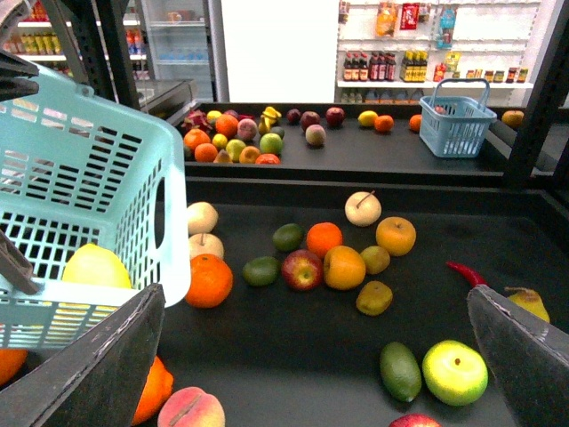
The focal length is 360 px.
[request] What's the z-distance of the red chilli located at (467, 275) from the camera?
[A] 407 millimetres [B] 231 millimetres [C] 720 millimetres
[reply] C
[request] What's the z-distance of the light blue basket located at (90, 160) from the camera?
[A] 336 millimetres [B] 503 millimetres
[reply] B
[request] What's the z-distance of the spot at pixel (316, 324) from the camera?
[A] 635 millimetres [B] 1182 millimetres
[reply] A
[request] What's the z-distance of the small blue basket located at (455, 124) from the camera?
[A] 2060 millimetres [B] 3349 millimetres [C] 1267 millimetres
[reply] C
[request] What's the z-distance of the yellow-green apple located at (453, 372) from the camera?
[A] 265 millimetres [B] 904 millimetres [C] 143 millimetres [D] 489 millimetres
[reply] D
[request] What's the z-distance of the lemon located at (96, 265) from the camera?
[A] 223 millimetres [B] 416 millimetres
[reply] B
